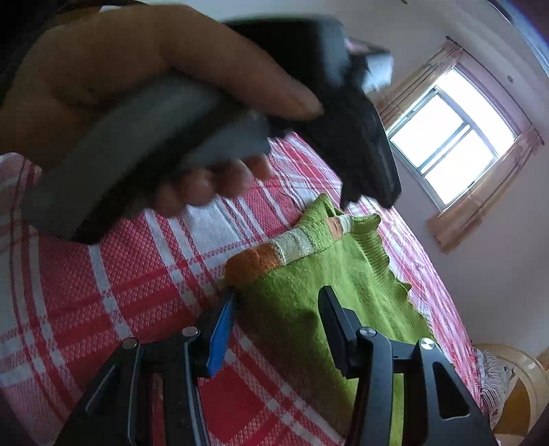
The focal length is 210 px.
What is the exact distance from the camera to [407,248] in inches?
24.99

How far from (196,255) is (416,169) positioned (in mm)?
2238

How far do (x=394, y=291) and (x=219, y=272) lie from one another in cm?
27.0

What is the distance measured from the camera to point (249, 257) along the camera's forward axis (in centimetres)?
11.6

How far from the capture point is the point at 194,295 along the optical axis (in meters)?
0.108

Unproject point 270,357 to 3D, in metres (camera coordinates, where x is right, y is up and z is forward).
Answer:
(-0.004, -0.072, 0.110)

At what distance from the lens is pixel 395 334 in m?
0.201

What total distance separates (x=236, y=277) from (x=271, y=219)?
0.093 m

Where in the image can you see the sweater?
(331, 281)

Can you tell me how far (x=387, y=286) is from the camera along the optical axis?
0.273m

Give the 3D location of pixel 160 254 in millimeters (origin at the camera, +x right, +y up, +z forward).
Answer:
(-67, -11, 108)

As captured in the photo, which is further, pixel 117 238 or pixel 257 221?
pixel 257 221

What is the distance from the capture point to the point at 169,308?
95mm

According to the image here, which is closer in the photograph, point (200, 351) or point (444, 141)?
point (200, 351)

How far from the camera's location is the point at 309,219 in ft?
0.698

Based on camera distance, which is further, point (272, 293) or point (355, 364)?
point (272, 293)

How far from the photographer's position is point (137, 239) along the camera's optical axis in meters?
0.103

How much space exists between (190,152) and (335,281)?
5.70 inches
